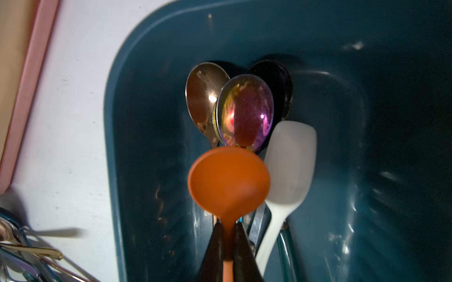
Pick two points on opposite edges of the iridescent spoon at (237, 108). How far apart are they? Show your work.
True span ≈ 3.5 cm
Edge pixels: (216, 104), (272, 117)
Apparent span = √((272 − 216)² + (117 − 104)²) = 57 px
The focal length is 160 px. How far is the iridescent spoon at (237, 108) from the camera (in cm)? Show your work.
Distance = focal length × true span / apparent span = 160 × 3.5 / 57 = 9.8 cm
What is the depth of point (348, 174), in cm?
11.7
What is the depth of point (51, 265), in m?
0.186
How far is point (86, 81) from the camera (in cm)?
15.1
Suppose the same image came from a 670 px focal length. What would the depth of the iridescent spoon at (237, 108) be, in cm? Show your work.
Distance = focal length × true span / apparent span = 670 × 3.5 / 57 = 41.1 cm
